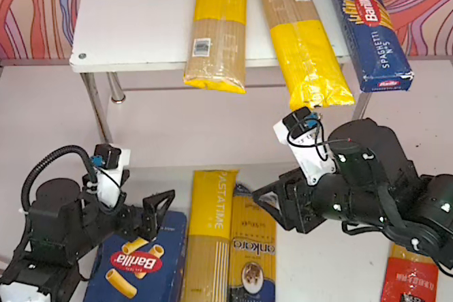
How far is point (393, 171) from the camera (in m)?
0.522
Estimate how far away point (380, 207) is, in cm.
52.9
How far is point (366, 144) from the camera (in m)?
0.514
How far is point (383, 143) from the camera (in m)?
0.514
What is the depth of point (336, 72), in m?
0.705
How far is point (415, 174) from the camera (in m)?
0.545
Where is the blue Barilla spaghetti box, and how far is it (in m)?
(383, 66), 0.690 m
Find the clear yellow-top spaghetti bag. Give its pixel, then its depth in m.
(218, 61), 0.724 m
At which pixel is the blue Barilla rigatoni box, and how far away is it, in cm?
(132, 288), 81.2 cm
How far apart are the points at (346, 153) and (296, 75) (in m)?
0.196
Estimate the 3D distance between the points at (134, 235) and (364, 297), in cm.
42.8
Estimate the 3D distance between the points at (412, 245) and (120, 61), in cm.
46.6
